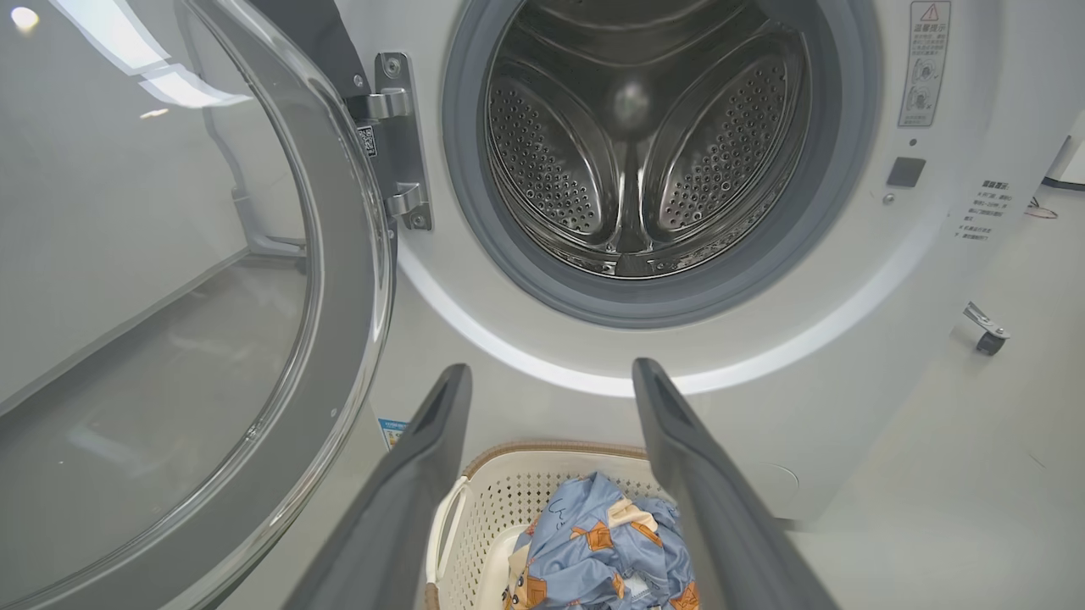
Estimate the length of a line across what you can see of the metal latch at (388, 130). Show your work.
Actual size ≈ 12.7 cm
Endpoints: (378, 53), (401, 217)
Size in pixels = √((401 − 378)² + (217 − 53)²) = 166 px
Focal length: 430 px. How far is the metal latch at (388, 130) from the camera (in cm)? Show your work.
Depth = focal length × actual size ÷ size in pixels = 430 × 12.7 ÷ 166 = 32.9 cm
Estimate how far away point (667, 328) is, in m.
0.425
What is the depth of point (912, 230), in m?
0.330
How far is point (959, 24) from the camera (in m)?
0.257
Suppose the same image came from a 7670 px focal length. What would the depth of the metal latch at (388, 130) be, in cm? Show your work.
Depth = focal length × actual size ÷ size in pixels = 7670 × 12.7 ÷ 166 = 586.8 cm
